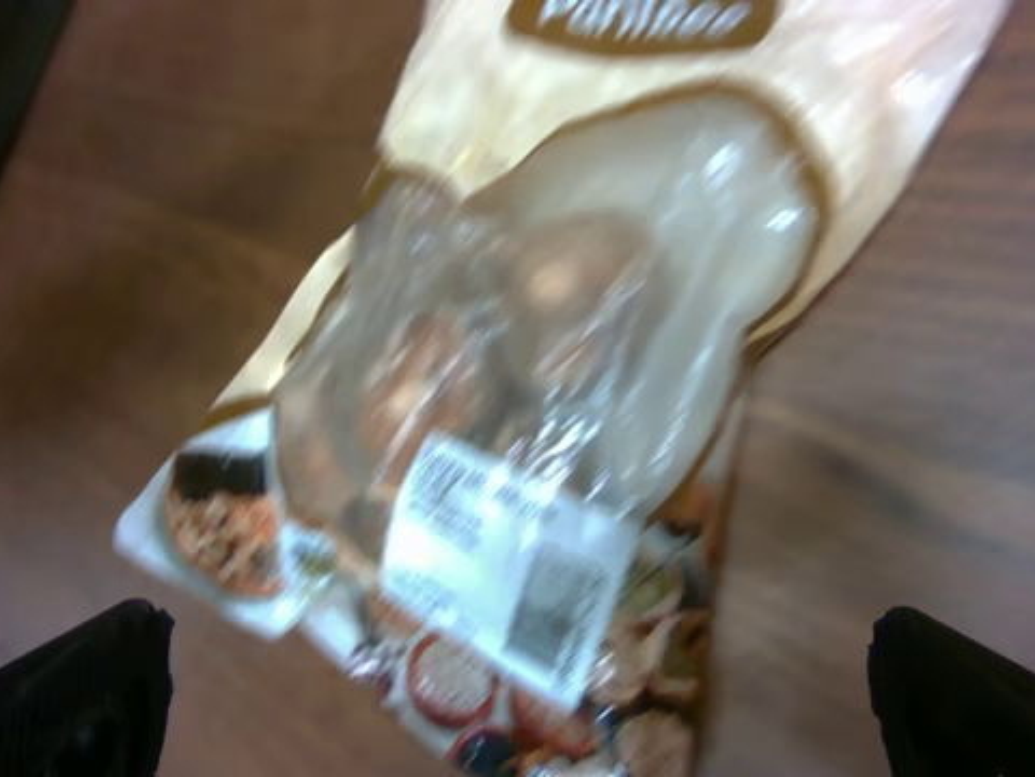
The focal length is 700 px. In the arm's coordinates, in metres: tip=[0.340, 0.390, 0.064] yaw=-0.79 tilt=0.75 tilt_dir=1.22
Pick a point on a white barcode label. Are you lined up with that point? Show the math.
White barcode label: pixel (507, 557)
Spot straight below the gripper: (616, 618)
Error right in the picture ≈ -0.021 m
Error up in the picture ≈ 0.011 m
Picture right, in the arm's axes = (cos(yaw), sin(yaw)) = (cos(-0.79), sin(-0.79)) = (0.704, -0.710)
Picture up, in the arm's axes = (-sin(yaw), cos(yaw)) = (0.710, 0.704)
Move = error right × picture right + error up × picture up = -0.021 × (0.704, -0.710) + 0.011 × (0.710, 0.704) = (-0.007, 0.023) m
Target = tip + move = (0.340, 0.390) + (-0.007, 0.023) = (0.333, 0.413) m
Length of the move = √((-0.007)² + 0.023²) = 0.024 m
Lined up (within 0.02 m)? 0.024 ≥ 0.02, so no
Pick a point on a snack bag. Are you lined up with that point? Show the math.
Snack bag: pixel (652, 152)
Spot straight below the gripper: (616, 618)
Error right in the picture ≈ 0.009 m
Error up in the picture ≈ 0.098 m
Picture right, in the arm's axes = (cos(yaw), sin(yaw)) = (cos(-0.79), sin(-0.79)) = (0.704, -0.710)
Picture up, in the arm's axes = (-sin(yaw), cos(yaw)) = (0.710, 0.704)
Move = error right × picture right + error up × picture up = 0.009 × (0.704, -0.710) + 0.098 × (0.710, 0.704) = (0.076, 0.063) m
Target = tip + move = (0.340, 0.390) + (0.076, 0.063) = (0.416, 0.453) m
Length of the move = √(0.076² + 0.063²) = 0.099 m
Lined up (within 0.02 m)? 0.099 ≥ 0.02, so no
